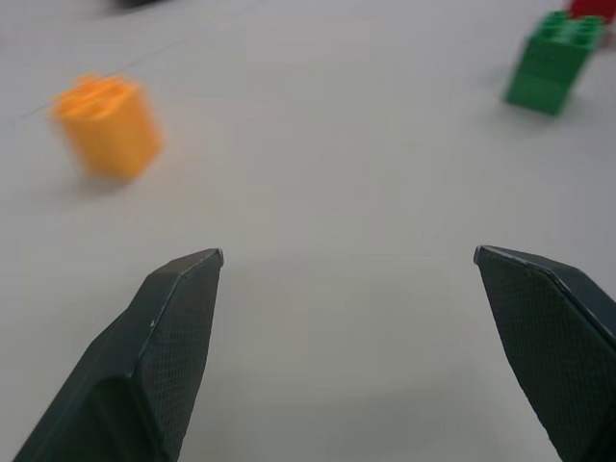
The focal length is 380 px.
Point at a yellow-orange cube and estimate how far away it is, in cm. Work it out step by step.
Pixel: (108, 125)
Endpoints: (81, 77), (141, 172)
Size in the image = sqrt((141 - 81)**2 + (172 - 77)**2) = 112 px
True size ~ 5.6 cm
Depth = focal length * true size / size in the image = 380 * 5.6 / 112 = 19.0 cm
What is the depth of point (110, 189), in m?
0.195
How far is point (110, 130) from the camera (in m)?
0.179
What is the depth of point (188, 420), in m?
0.073
